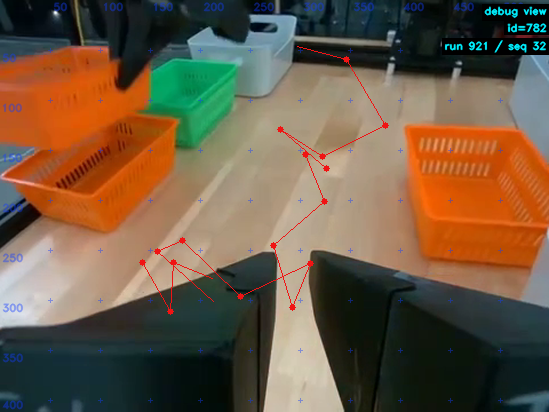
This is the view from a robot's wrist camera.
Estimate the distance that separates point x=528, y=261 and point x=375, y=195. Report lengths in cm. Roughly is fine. 16
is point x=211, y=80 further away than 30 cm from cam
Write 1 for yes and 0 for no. 1
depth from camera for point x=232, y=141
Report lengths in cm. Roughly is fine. 51
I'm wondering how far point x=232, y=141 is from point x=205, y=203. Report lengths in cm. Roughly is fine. 14
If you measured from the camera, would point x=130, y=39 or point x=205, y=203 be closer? point x=130, y=39
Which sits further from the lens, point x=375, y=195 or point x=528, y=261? point x=375, y=195
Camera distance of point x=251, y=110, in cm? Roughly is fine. 59
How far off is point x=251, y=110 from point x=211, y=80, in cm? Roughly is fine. 8
